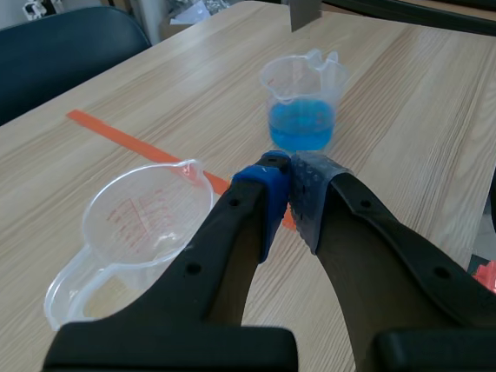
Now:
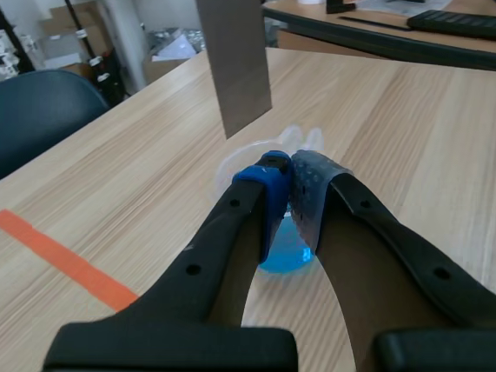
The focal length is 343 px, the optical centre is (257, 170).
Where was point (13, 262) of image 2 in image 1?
[91, 142]
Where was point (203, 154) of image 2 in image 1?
[237, 80]
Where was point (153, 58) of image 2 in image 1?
[171, 21]
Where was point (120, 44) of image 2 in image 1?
[139, 5]
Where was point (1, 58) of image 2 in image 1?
[30, 6]
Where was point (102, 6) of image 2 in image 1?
out of view
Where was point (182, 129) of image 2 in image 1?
[218, 63]
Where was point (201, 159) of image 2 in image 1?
[235, 84]
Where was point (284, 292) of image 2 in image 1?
hidden
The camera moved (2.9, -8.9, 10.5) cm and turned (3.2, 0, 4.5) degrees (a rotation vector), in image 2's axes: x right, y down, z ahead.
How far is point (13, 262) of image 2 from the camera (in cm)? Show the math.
Match in image 1: (91, 142)
Lens distortion: small
Corrected for the turn = (91, 142) rotated by (-3.2, 0, -4.5) degrees = (90, 174)
Shift in y = 174 - 262 = -88 px
Pixels from centre = 174 - 170 = 4 px
Depth = (focal length * move down - pixels from centre * move ahead) / shift = (343 * (-8.9) - 4 * 10.5) / (-88) = (-3052.7 - 42) / (-88) = -3094.7 / (-88) = 35.2 cm
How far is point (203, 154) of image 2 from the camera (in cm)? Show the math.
Match in image 1: (237, 80)
Lens distortion: small
Corrected for the turn = (237, 80) rotated by (-3.2, 0, -4.5) degrees = (231, 102)
Shift in y = 102 - 154 = -52 px
Pixels from centre = 102 - 170 = -68 px
Depth = (focal length * move down - pixels from centre * move ahead) / shift = (343 * (-8.9) - (-68) * 10.5) / (-52) = (-3052.7 - (-714)) / (-52) = -2338.7 / (-52) = 45.0 cm
